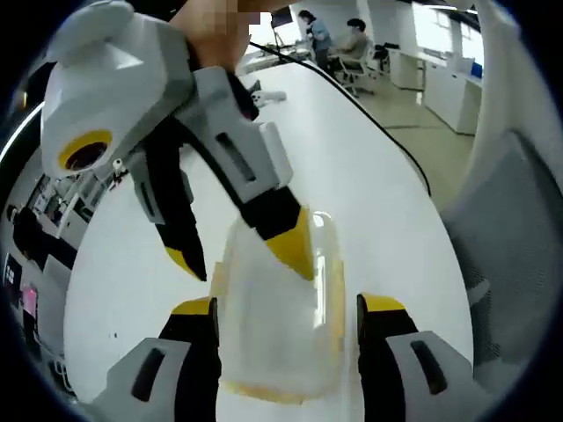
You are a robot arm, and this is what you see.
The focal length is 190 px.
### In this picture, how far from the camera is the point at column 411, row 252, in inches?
7.7 inches.

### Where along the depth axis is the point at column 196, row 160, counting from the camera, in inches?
17.7 inches.

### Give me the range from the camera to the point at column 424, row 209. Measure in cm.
22.4 centimeters.

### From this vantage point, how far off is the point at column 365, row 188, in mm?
273 millimeters.

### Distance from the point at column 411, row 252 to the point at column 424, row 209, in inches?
3.1 inches.

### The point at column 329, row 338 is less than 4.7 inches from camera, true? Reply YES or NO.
NO.

